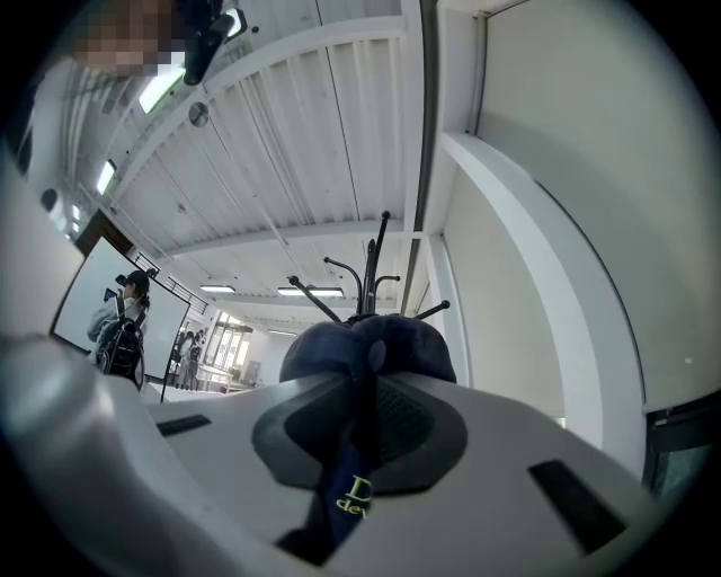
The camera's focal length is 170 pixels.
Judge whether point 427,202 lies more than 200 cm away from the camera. nope
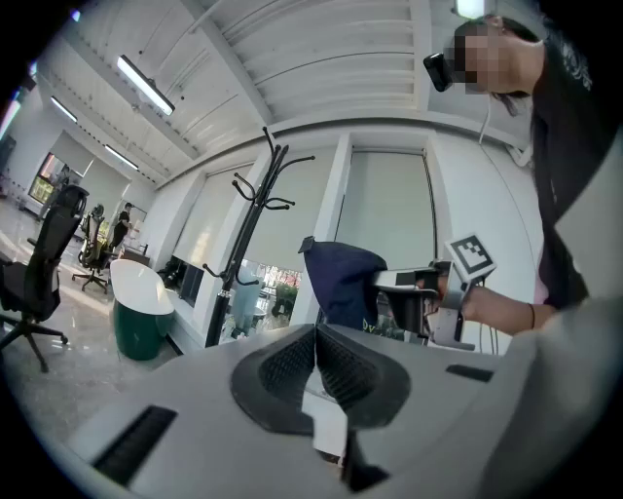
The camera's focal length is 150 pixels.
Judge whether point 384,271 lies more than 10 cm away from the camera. yep
